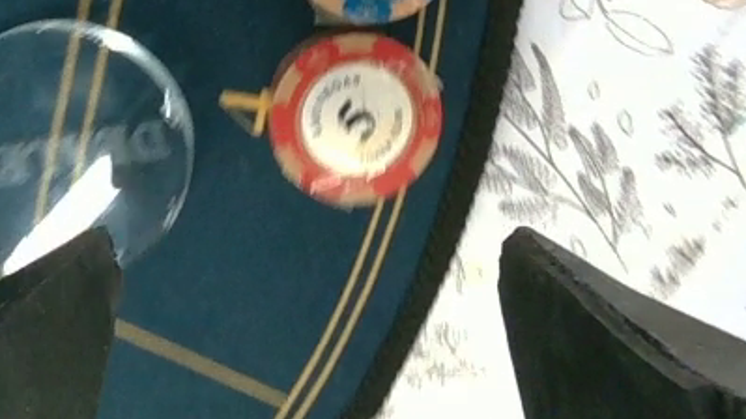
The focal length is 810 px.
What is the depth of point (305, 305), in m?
0.22
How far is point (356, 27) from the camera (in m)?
0.20
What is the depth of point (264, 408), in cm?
22.6
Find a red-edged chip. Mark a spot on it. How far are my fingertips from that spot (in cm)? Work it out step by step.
Where the fingertips would meet: at (306, 243), depth ≈ 14.9 cm
Red-edged chip: at (354, 92), depth ≈ 18.5 cm
Ahead = object depth − fingertip depth = 18.5 − 14.9 = 3.6 cm
Right of the fingertips ≈ 1.1 cm
Down from the fingertips ≈ -3.0 cm
Straight-line distance = √(ahead² + right² + down²) = √(3.6² + 1.1² + (-3.0)²) = 4.8 cm
